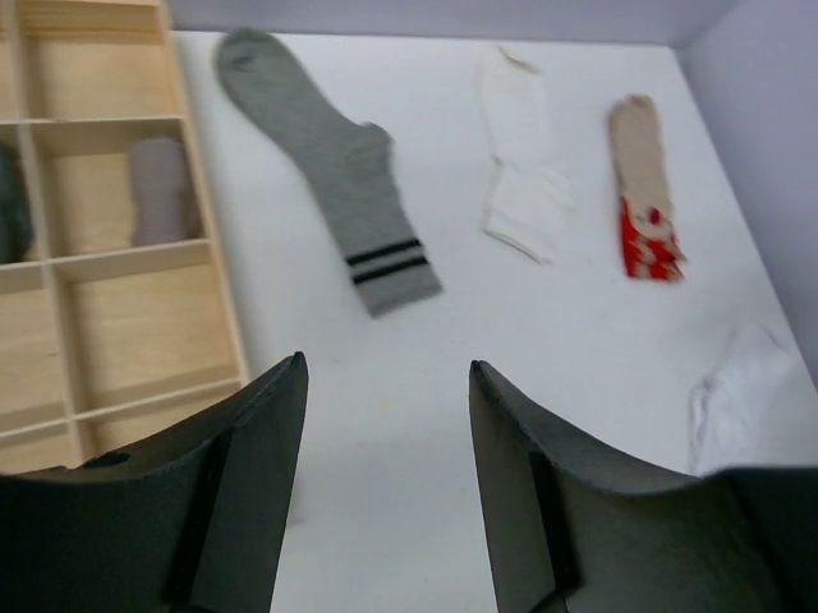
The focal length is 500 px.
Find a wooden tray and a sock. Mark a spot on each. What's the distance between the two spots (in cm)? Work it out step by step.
Wooden tray: pixel (120, 344), depth ≈ 38.3 cm
Sock: pixel (341, 156), depth ≈ 48.3 cm
Gap across the image ≈ 23.5 cm
Depth gap = 48.3 - 38.3 = 10.0 cm
Distance = √(gap across the image² + depth gap²) = √(23.5² + 10.0²) = 25.5 cm
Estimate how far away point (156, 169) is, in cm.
38.2
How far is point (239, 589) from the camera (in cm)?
9.3
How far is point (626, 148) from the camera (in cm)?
62.4
